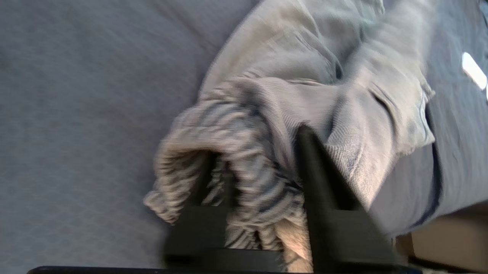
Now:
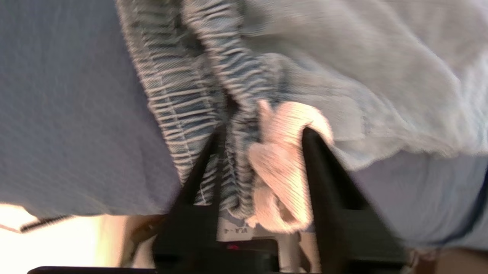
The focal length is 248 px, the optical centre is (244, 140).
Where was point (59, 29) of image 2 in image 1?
[44, 149]
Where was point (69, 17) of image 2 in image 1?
[52, 133]
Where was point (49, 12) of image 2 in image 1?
[29, 135]
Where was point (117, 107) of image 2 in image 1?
[122, 210]
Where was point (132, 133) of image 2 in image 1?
[141, 230]
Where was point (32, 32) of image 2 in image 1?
[13, 162]
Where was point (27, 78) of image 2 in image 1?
[13, 212]
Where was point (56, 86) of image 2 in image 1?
[50, 211]
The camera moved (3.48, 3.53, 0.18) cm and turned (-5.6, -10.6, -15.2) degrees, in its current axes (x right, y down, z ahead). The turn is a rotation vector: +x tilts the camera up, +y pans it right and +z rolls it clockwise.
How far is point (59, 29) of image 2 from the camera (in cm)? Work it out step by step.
Same point in image 1: (44, 149)
Lens distortion: small
With the camera's turn undone = (44, 149) rotated by (5.6, 10.6, 15.2) degrees = (116, 84)
Parallax in x = 116 - 59 = 57 px
Pixels from centre = 116 - 244 = -128 px
Depth = (focal length × move right - pixels from centre × move ahead) / parallax = (248 × 3.48 - (-128) × 0.18) / 57 = (863.04 - (-23.04)) / 57 = 886.08 / 57 = 15.5 cm
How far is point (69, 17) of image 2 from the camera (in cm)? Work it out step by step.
Same point in image 1: (52, 133)
Lens distortion: small
With the camera's turn undone = (52, 133) rotated by (5.6, 10.6, 15.2) degrees = (125, 71)
Parallax in x = 125 - 69 = 56 px
Pixels from centre = 125 - 244 = -119 px
Depth = (focal length × move right - pixels from centre × move ahead) / parallax = (248 × 3.48 - (-119) × 0.18) / 56 = (863.04 - (-21.42)) / 56 = 884.46 / 56 = 15.8 cm
